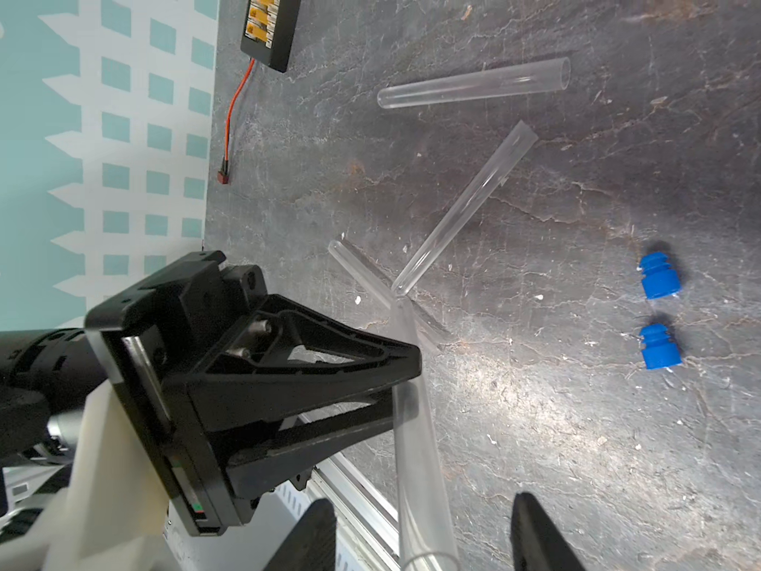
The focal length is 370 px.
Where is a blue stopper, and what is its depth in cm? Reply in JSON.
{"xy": [662, 283], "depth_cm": 18.7}
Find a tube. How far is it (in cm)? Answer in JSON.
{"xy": [538, 76], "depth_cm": 22.7}
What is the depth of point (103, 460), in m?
0.106
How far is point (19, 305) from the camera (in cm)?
49.1
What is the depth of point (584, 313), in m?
0.222
